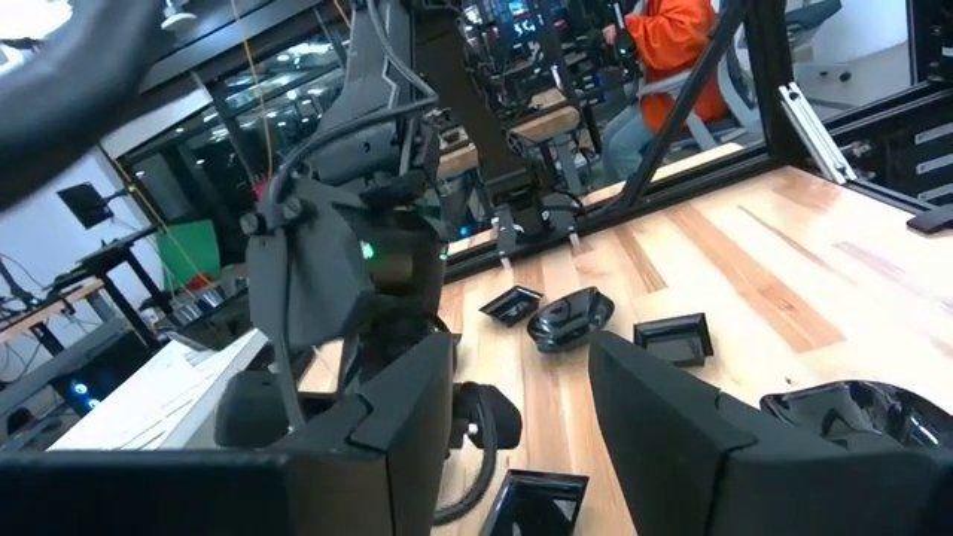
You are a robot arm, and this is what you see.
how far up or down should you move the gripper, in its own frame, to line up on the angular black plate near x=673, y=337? 5.6 inches down.
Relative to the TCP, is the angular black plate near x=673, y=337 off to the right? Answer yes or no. Yes.
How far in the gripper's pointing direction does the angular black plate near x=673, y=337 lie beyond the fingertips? Approximately 11.0 inches.
